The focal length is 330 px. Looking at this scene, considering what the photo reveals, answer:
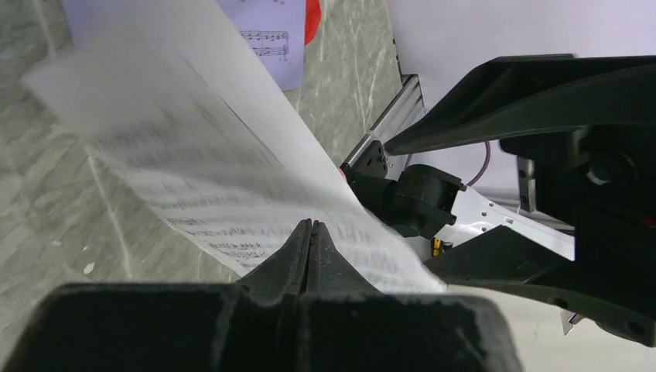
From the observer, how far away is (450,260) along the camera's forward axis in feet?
0.722

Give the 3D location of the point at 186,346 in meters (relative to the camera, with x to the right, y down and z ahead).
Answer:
(-0.013, 0.015, 0.031)

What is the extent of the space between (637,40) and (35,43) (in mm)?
641

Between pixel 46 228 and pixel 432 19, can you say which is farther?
pixel 432 19

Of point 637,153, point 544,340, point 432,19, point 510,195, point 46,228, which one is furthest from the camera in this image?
point 544,340

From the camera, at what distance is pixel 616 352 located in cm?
127.6

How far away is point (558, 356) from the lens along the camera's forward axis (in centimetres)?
140.7

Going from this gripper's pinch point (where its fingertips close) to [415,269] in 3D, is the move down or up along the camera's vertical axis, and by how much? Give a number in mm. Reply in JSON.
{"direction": "down", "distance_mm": 29}

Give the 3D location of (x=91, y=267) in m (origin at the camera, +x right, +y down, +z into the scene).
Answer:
(-0.172, 0.058, 0.241)

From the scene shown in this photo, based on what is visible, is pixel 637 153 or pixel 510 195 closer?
pixel 637 153

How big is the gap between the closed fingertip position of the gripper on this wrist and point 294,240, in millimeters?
36

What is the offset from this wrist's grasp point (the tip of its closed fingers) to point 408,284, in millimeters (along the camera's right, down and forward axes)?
(52, 36, 37)

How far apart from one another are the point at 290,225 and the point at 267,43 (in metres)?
0.226

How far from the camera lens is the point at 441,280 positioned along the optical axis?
21.0 centimetres

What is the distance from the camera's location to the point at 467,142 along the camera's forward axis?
0.164 m

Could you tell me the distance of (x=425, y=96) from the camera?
26.15 inches

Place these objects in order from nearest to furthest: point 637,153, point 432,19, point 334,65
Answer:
point 637,153 < point 334,65 < point 432,19

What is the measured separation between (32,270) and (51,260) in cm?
1.1

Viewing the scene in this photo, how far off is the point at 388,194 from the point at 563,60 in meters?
0.299

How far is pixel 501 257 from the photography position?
209 millimetres

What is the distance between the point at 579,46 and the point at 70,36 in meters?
0.598

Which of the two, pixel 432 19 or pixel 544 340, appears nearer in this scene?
pixel 432 19

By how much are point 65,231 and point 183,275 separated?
0.339 feet

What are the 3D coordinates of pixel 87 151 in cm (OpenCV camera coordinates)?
(-16.6, -2.5, 22.9)

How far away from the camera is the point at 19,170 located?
202mm

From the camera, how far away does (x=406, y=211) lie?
40.1cm

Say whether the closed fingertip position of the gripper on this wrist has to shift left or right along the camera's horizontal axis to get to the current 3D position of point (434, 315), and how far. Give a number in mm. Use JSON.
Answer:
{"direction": "right", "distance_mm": 17}
